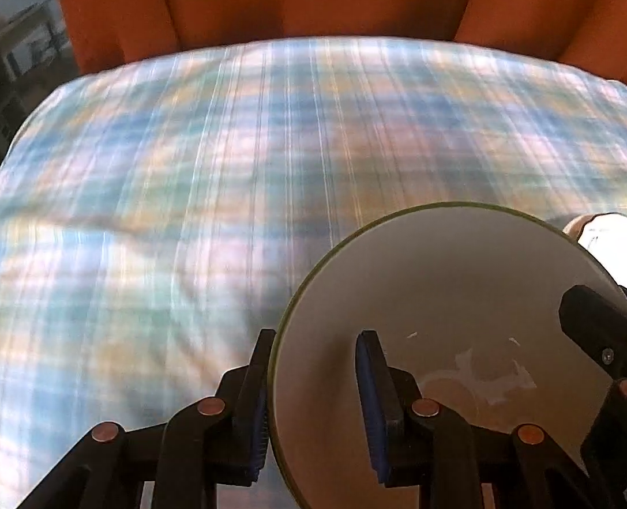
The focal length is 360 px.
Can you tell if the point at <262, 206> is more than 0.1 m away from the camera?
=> yes
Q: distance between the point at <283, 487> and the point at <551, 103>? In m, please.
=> 0.569
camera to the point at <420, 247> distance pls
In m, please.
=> 0.137
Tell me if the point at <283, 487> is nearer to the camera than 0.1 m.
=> no
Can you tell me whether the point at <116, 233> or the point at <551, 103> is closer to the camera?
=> point at <116, 233>
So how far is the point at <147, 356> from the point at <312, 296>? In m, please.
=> 0.171
